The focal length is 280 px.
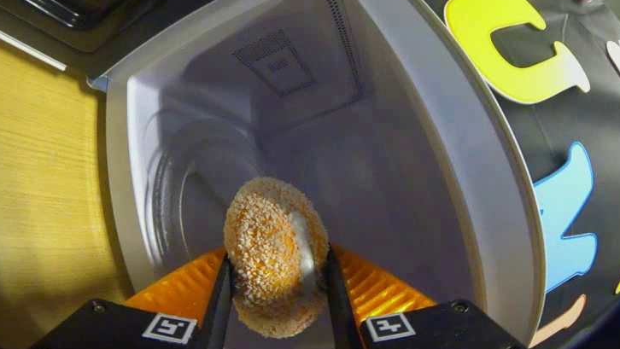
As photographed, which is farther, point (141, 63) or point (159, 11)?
point (141, 63)

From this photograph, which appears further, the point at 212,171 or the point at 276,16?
the point at 212,171

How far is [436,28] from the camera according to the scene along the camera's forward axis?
105mm

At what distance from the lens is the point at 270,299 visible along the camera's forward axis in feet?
0.38

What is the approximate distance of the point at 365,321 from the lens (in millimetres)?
77

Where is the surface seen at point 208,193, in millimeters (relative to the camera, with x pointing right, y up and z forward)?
(-84, -20, 218)

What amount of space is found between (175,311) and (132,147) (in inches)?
5.12

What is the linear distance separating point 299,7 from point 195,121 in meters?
0.15

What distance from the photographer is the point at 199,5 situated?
134 mm

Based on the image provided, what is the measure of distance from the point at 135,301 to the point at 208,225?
12.4 centimetres

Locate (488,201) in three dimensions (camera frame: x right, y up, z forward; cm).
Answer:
(7.3, -1.6, 9.5)

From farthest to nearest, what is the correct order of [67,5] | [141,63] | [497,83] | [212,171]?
1. [497,83]
2. [212,171]
3. [141,63]
4. [67,5]

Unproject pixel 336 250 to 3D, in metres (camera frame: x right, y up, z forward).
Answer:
(0.015, -0.047, 0.144)

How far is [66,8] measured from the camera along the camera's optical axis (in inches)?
3.36

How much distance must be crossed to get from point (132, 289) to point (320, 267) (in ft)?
0.49

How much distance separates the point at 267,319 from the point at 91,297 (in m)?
0.12

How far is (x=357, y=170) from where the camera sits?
1.321 ft

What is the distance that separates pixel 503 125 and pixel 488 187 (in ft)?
0.10

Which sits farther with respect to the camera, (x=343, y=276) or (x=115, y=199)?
(x=115, y=199)

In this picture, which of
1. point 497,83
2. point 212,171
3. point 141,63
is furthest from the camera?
point 497,83

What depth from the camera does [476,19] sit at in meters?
0.36

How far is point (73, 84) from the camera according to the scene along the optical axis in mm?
149

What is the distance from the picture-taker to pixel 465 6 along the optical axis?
368 millimetres
